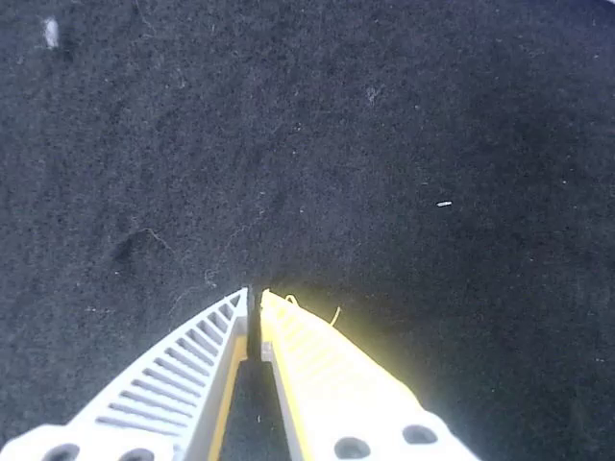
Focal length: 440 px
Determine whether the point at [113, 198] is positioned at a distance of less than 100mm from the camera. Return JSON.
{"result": false}
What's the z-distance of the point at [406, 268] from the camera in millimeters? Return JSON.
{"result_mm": 163}
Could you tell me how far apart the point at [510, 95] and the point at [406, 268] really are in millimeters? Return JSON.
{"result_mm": 78}
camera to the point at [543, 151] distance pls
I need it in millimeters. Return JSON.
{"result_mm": 166}
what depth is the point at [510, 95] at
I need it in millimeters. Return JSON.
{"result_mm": 168}
